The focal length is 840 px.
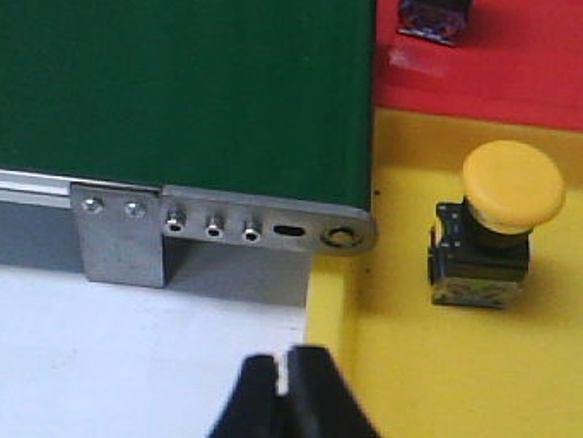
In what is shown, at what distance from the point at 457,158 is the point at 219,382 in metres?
0.156

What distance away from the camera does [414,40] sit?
455 mm

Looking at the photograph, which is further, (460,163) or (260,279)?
(460,163)

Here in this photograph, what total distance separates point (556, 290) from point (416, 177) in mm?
82

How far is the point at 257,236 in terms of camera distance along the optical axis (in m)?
0.312

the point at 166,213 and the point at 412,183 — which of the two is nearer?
the point at 166,213

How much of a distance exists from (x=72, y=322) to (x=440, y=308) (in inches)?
6.10

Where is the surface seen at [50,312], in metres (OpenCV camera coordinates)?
(-0.100, 0.039, 0.350)

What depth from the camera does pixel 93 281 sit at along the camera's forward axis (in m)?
0.359

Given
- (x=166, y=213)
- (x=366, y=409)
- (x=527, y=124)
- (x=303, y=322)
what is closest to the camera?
(x=166, y=213)

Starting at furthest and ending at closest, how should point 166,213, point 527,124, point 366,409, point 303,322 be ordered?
point 527,124 > point 303,322 > point 366,409 > point 166,213

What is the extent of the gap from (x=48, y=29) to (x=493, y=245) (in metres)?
0.199

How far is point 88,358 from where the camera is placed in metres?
0.340

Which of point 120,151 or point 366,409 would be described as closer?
point 120,151

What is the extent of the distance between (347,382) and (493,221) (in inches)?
3.37

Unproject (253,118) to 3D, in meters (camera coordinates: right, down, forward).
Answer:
(-0.015, -0.039, 0.326)

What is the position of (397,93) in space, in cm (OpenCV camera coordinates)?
(4.9, -5.9, 39.1)

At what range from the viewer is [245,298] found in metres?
0.361

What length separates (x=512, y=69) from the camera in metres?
0.448

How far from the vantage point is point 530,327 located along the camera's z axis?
36.3cm

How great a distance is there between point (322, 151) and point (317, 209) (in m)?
0.028

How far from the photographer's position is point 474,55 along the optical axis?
0.452 meters

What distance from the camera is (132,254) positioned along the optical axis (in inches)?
13.28
